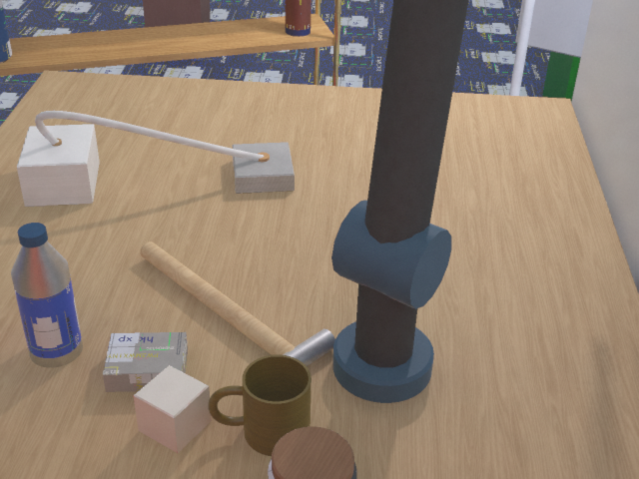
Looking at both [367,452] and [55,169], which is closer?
[367,452]

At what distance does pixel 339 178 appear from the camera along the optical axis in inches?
54.80

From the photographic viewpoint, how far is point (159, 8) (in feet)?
13.08

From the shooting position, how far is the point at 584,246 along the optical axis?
1.25m

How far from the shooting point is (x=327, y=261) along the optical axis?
3.972 ft

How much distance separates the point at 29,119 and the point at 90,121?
0.34 metres

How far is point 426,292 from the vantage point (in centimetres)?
93.1

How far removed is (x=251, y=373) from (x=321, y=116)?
2.400 ft

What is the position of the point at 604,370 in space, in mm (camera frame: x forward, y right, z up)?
(1047, 341, -157)

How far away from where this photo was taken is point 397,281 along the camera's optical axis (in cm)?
89.4

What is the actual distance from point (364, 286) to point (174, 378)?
0.746ft

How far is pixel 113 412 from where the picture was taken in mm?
974

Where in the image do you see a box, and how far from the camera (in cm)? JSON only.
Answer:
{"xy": [142, 358], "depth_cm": 100.4}

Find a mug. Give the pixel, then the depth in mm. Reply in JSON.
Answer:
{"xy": [269, 386], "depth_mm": 963}

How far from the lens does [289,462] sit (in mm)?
791

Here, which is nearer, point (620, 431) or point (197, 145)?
point (620, 431)

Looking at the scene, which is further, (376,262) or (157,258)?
(157,258)

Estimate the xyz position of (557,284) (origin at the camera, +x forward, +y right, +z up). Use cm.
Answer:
(118.0, 32.1, -6.1)

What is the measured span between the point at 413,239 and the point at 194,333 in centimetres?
33.7
